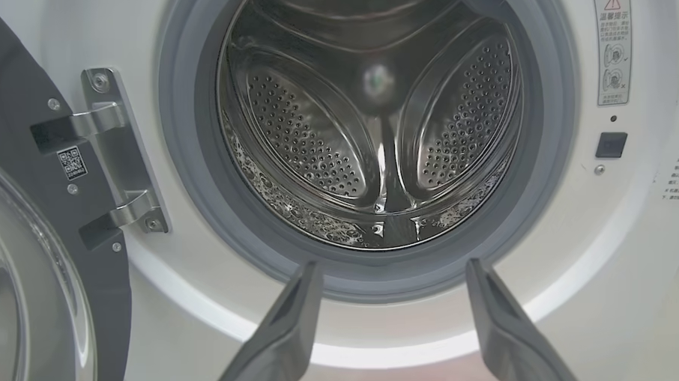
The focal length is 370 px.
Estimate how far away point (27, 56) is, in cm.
20.2
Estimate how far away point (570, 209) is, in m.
0.303
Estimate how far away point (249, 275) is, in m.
0.339
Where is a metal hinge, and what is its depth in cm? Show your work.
Location: (103, 126)
Opposite edges: (85, 70), (135, 223)
Span in the image = √((135 - 85)² + (223 - 70)²) = 161 px
True span ≈ 11.4 cm
Depth = focal length × true span / span in the image = 370 × 11.4 / 161 = 26.2 cm
